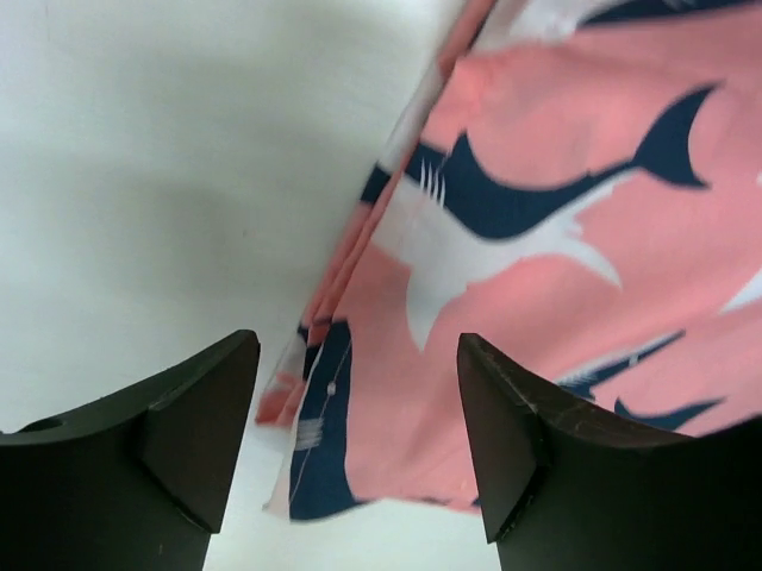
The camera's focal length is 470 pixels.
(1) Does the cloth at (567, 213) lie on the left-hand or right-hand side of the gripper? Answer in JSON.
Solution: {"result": "right"}
